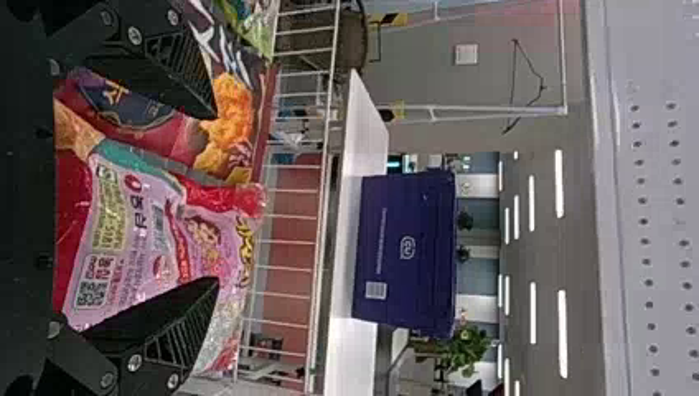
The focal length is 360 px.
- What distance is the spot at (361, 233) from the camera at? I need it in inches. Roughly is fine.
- ~49in.
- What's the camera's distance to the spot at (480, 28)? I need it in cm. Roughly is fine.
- ~212cm.
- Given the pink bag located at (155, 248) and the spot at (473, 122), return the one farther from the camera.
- The spot at (473, 122).
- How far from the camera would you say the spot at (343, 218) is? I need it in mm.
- ~1143mm.
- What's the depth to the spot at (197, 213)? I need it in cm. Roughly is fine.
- ~26cm.
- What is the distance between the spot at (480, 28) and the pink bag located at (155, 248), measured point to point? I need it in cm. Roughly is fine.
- ~233cm.
